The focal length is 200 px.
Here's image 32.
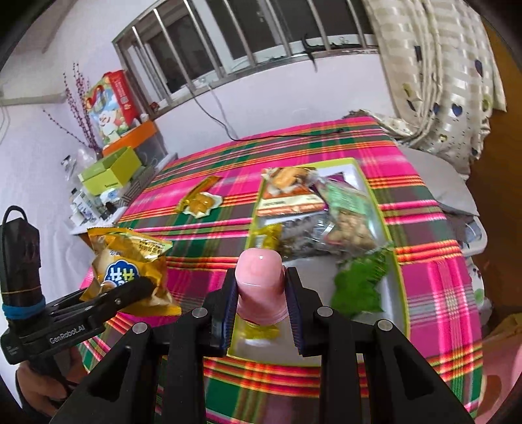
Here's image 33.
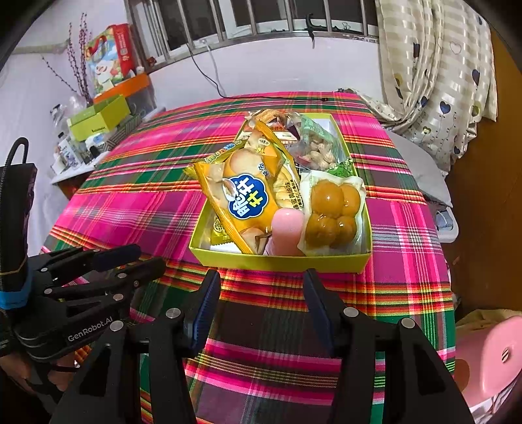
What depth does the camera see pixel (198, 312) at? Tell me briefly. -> 7.9 cm.
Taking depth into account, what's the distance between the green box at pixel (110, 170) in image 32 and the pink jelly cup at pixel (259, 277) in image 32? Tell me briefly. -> I get 71.4 cm.
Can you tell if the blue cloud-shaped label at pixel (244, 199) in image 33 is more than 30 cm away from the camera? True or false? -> False
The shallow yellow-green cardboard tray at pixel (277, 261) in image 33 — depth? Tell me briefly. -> Maybe 15.3 cm.
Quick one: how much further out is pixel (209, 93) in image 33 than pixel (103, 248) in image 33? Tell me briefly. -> Pixel (209, 93) in image 33 sits 50.6 cm further back.
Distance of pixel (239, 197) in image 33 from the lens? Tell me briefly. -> Roughly 16.1 cm from the viewpoint.
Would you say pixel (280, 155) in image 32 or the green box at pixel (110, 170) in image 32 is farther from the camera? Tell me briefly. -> It's the green box at pixel (110, 170) in image 32.
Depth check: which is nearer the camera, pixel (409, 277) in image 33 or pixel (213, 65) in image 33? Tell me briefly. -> Pixel (409, 277) in image 33 is closer.
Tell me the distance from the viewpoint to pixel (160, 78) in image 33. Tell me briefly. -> I'd estimate 68.1 cm.
